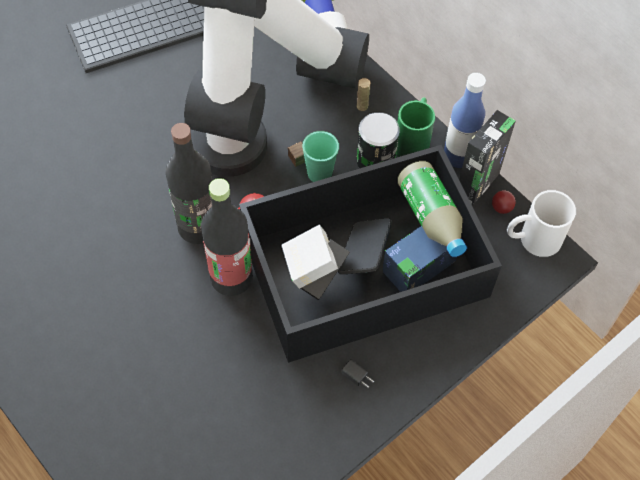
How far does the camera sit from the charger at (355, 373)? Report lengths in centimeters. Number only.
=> 169
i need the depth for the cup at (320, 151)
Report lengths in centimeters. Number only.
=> 189
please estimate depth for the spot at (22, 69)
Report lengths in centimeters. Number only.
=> 203
